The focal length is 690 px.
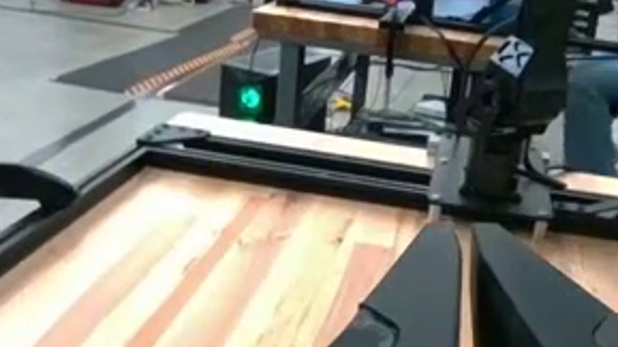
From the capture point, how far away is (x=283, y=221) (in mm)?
674

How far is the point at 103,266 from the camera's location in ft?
1.922

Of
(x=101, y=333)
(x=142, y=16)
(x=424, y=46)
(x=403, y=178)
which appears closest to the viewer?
(x=101, y=333)

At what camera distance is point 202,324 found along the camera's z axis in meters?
0.516

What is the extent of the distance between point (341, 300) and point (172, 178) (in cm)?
27.5

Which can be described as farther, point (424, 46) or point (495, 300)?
point (424, 46)

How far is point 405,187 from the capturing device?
0.725 metres

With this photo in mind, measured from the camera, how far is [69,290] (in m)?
0.551

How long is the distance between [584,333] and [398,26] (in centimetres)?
165.0

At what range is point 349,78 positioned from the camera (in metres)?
2.846

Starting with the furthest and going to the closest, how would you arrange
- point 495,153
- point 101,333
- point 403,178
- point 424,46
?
point 424,46 → point 403,178 → point 495,153 → point 101,333

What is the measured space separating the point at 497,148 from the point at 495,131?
19 millimetres

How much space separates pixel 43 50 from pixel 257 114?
220.8 cm

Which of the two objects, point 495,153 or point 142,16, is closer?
point 495,153

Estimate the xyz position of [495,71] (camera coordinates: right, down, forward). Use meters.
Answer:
(0.180, -0.098, 0.646)

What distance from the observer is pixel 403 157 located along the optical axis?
0.817 metres

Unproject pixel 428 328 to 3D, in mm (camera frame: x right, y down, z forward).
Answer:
(12, 16, 71)

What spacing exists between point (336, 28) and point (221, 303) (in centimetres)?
126.0

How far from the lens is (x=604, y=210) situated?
0.675 m

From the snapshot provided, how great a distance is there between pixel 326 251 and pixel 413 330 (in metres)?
0.556

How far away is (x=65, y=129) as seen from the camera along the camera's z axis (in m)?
3.155

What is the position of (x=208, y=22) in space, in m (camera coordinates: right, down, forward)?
(-0.709, -1.105, 5.170)

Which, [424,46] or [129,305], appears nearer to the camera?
[129,305]
